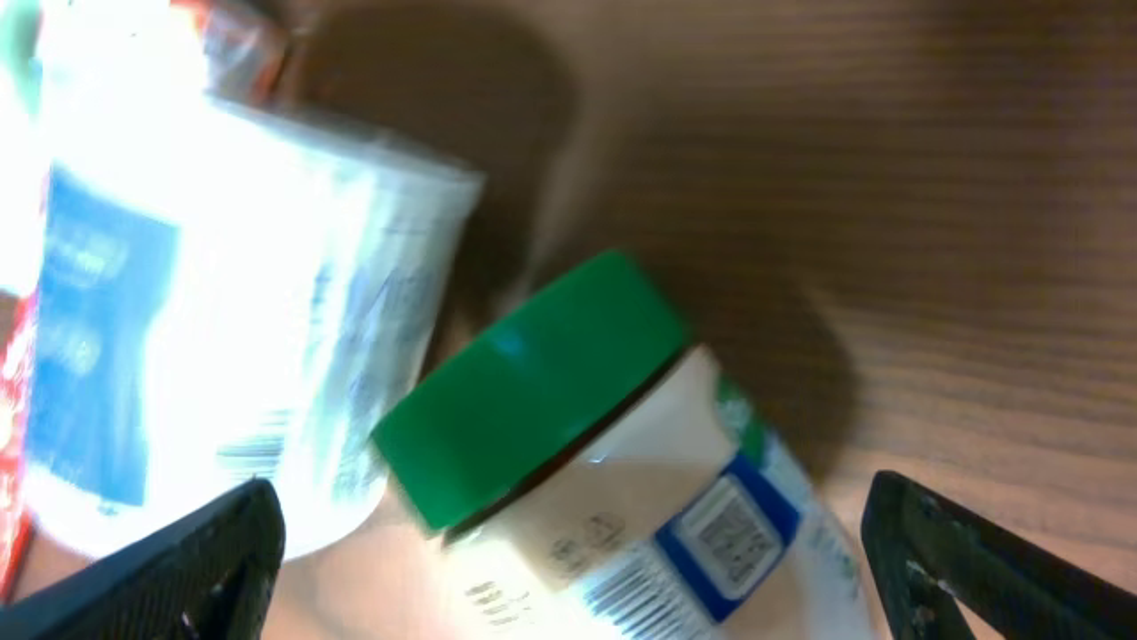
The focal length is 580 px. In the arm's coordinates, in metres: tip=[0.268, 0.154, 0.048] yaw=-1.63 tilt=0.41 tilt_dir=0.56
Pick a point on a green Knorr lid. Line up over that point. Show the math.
Green Knorr lid: at (546, 372)
Spot straight below the gripper: (561, 529)
Offset right in the image ≈ -0.003 m
Offset up in the image ≈ 0.026 m
Image right, in the arm's axes = (cos(yaw), sin(yaw)) = (cos(-1.63), sin(-1.63)) = (-0.059, -0.998)
Image up, in the arm's axes = (-sin(yaw), cos(yaw)) = (0.998, -0.059)
Move = offset right × image right + offset up × image up = -0.003 × (-0.059, -0.998) + 0.026 × (0.998, -0.059) = (0.026, 0.001) m
Goal = tip + move = (0.268, 0.154) + (0.026, 0.001) = (0.294, 0.155) m
Length of the move = √(0.026² + 0.001²) = 0.026 m
Lined up before moving (within 0.02 m)? 0.026 ≥ 0.02, so no
